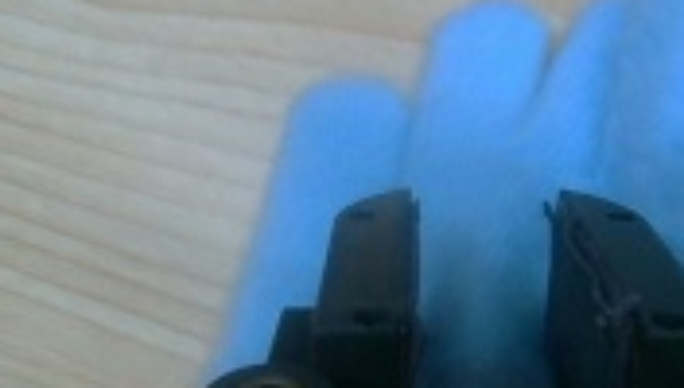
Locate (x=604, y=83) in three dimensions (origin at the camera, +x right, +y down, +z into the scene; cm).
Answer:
(3.9, -1.6, 12.5)

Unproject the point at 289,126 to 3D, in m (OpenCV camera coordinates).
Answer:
(-0.008, -0.011, 0.144)

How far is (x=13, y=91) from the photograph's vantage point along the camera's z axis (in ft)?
0.517

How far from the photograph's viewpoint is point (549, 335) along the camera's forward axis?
9.7cm

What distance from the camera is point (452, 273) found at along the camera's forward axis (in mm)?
105

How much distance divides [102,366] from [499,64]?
0.076 m

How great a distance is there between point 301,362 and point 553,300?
0.105ft

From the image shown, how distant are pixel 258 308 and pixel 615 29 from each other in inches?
2.81

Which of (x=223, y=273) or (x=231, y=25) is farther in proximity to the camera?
(x=231, y=25)

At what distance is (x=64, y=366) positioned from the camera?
5.04 inches

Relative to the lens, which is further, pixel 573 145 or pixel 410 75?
pixel 410 75

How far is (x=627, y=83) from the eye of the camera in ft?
0.405

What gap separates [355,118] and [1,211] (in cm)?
6.2

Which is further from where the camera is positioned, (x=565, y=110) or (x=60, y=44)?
(x=60, y=44)

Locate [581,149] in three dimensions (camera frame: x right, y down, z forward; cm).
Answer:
(3.4, -0.6, 11.6)

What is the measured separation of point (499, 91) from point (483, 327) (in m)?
0.043

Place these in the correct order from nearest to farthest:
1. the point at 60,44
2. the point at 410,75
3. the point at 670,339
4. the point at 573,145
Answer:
the point at 670,339 < the point at 573,145 < the point at 410,75 < the point at 60,44

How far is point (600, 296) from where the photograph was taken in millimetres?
80

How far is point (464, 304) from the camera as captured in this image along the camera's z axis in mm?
102

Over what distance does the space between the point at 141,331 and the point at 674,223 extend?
0.078 meters

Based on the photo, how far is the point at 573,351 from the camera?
0.287ft

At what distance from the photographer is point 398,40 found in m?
0.150

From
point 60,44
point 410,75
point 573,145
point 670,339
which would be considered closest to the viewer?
point 670,339
